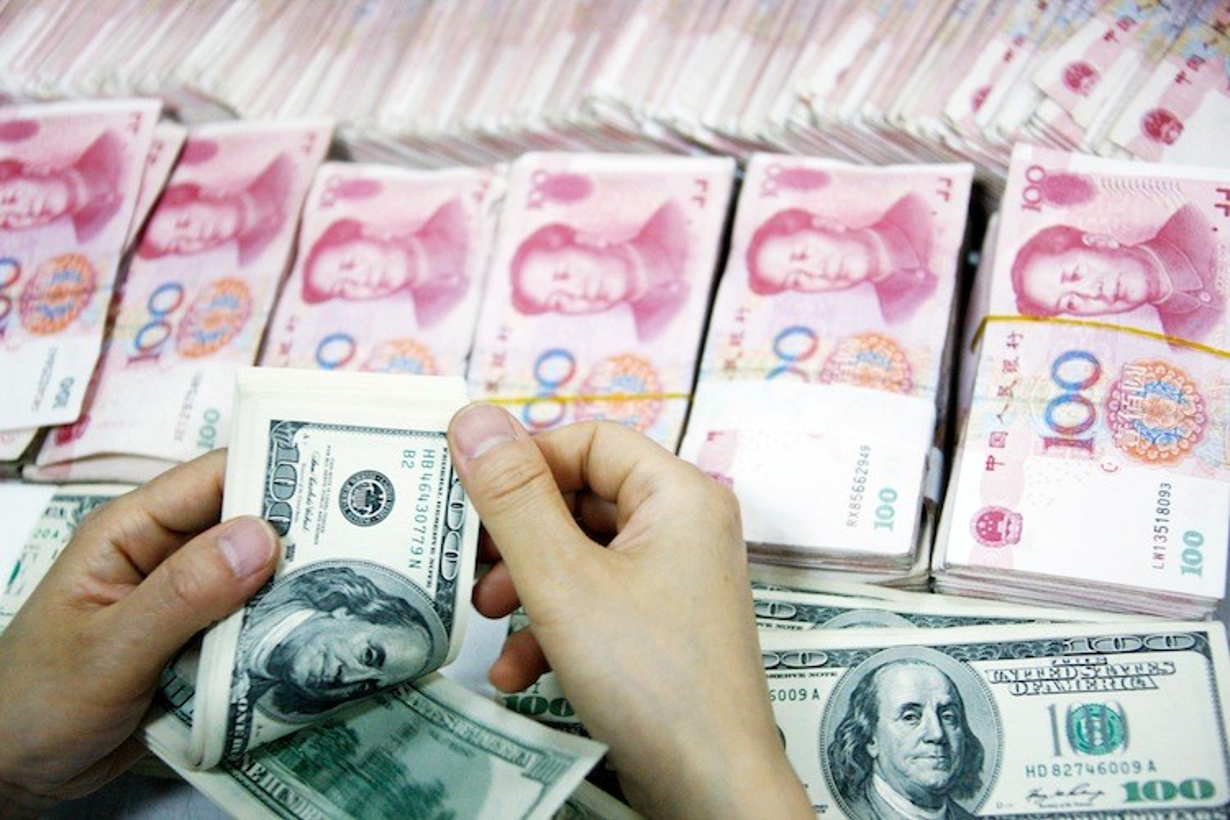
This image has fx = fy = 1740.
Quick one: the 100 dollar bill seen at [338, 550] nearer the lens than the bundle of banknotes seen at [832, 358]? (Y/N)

Y

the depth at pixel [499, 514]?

43.9 cm

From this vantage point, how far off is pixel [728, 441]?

55.4 cm

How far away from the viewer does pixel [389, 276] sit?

62.2 cm

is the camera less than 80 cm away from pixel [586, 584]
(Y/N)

Y

